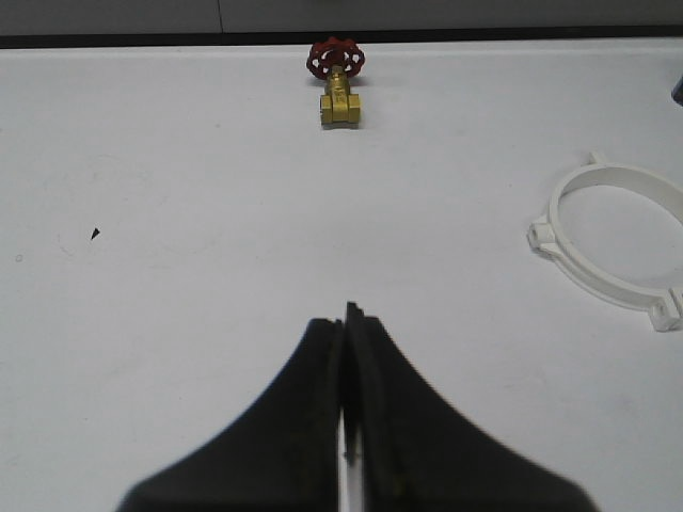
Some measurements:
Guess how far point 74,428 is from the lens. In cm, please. Roughly 30.2 cm from the viewpoint.
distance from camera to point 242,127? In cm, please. That's 45.6 cm.
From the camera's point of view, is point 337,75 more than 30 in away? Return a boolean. false
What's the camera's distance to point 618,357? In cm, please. 33.8 cm or so.
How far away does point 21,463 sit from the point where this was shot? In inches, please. I'd estimate 11.4 in.
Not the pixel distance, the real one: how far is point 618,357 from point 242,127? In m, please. ~0.336 m
